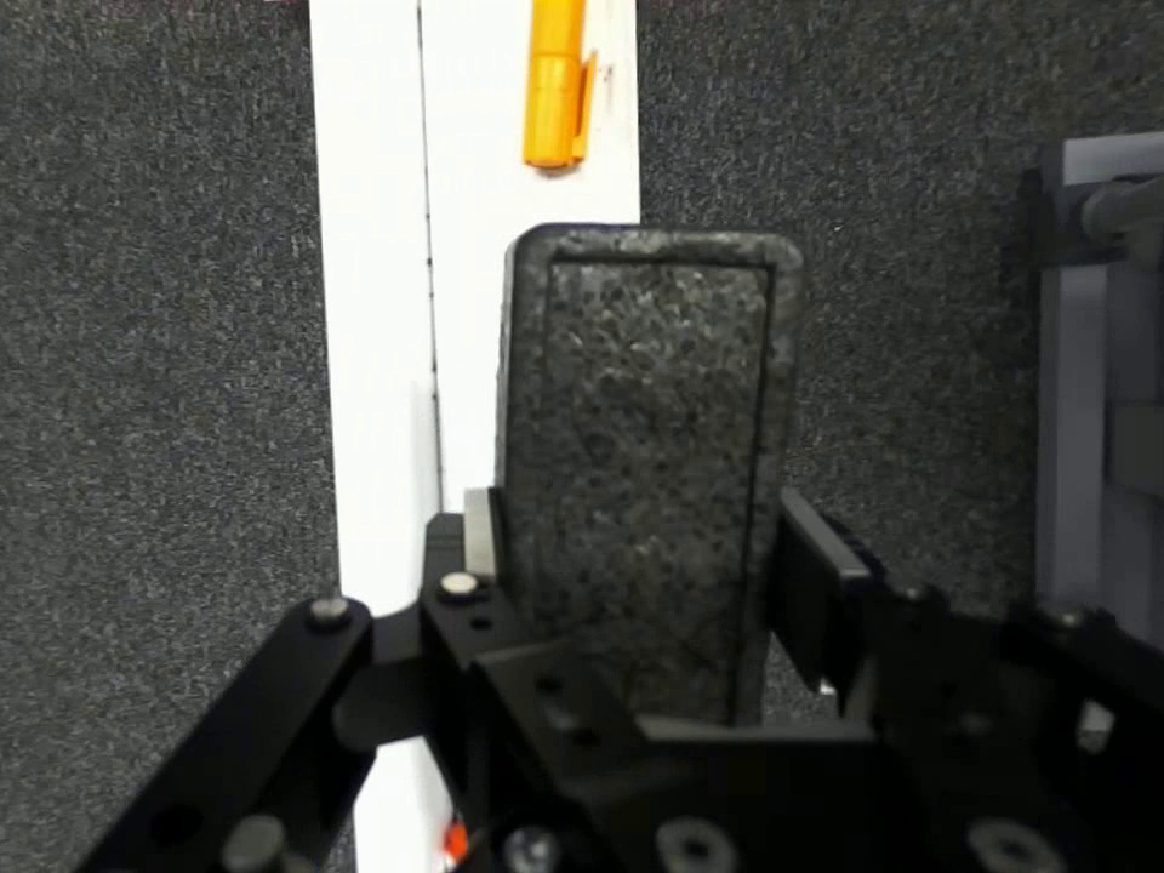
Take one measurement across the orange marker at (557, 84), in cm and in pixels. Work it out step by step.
True span ≈ 2.0 cm
Edges: (526, 83), (590, 87)
Span in the image = √((590 − 526)² + (87 − 83)²) = 64 px
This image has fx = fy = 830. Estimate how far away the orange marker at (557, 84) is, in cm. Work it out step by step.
Distance from the camera = focal length × true span ÷ span in the image = 830 × 2.0 ÷ 64 = 25.9 cm
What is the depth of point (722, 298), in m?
0.147
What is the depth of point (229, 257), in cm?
113.2
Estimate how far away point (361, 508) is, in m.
0.263
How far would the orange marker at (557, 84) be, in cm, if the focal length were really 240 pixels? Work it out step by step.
Distance from the camera = focal length × true span ÷ span in the image = 240 × 2.0 ÷ 64 = 7.5 cm
